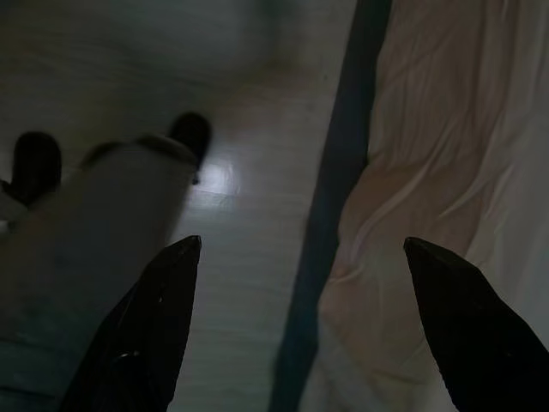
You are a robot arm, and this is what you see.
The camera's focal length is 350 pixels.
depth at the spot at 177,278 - 8.8 cm
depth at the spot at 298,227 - 65.2 cm
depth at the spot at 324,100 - 60.6 cm
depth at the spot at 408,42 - 44.7 cm
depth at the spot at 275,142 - 61.5 cm
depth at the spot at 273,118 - 60.5 cm
